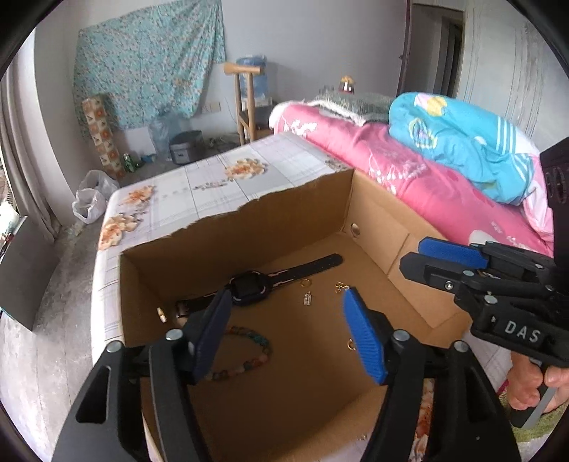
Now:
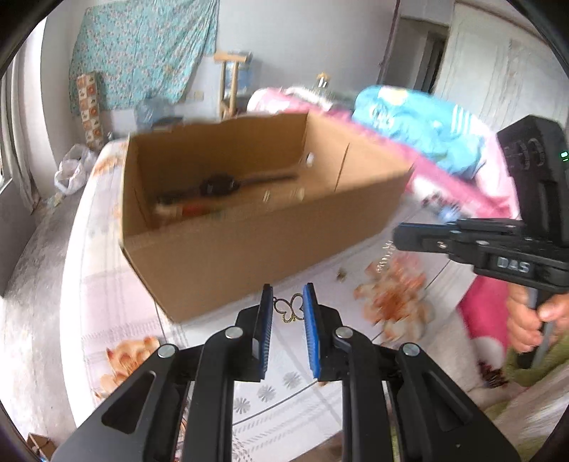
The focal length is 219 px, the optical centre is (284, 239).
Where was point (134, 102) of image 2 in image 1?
[147, 120]
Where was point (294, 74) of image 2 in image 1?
[312, 73]
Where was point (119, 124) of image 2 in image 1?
[135, 143]
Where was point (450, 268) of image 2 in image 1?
[493, 360]
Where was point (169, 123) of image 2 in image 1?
[186, 139]
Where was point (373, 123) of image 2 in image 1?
[414, 143]
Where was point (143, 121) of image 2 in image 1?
[160, 138]
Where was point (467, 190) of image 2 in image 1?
[515, 223]
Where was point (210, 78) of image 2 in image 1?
[224, 86]
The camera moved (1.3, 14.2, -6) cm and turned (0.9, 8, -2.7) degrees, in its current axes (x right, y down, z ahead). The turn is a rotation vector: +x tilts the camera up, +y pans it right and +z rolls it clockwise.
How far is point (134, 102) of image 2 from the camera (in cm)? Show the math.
Match in image 1: (147, 120)
Lens distortion: too large to triangulate
Depth ≈ 128.9 cm
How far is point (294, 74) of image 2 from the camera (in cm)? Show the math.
Match in image 1: (312, 73)
Lens distortion: too large to triangulate
Depth ≈ 182.4 cm
